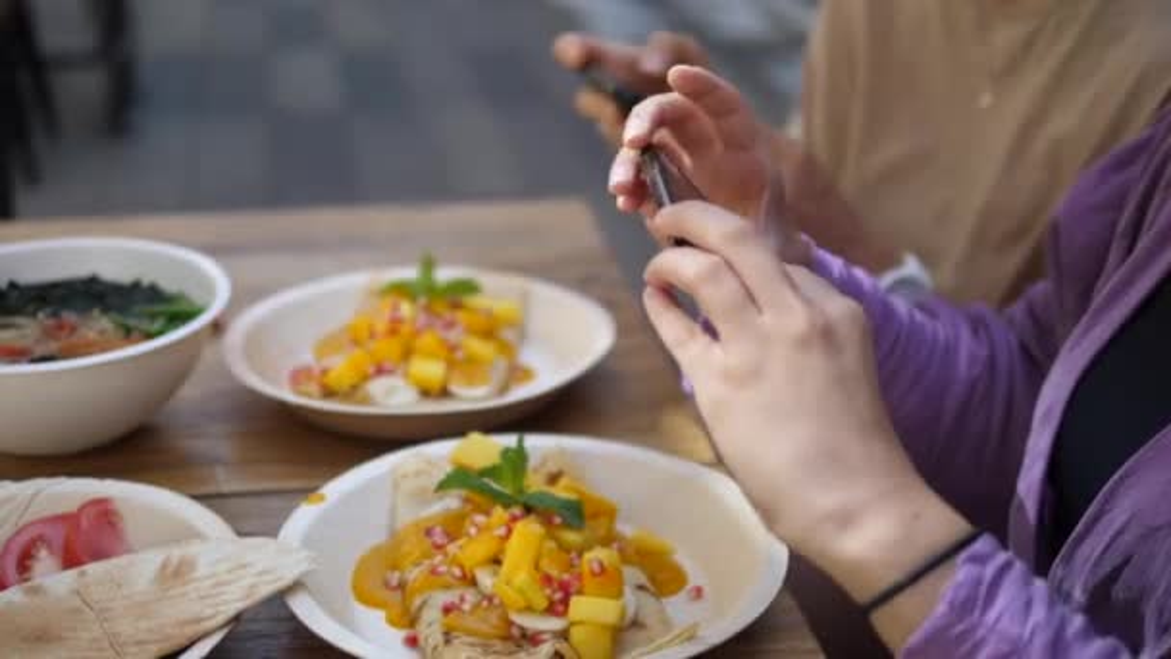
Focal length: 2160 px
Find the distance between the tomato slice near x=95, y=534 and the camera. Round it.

101cm

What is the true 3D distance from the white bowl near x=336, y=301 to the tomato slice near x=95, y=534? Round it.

34cm

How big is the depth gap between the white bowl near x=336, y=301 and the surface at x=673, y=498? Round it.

22cm

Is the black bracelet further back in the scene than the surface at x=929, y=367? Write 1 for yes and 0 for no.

0

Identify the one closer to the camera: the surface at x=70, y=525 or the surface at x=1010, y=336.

The surface at x=70, y=525

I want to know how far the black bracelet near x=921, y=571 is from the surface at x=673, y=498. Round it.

24cm

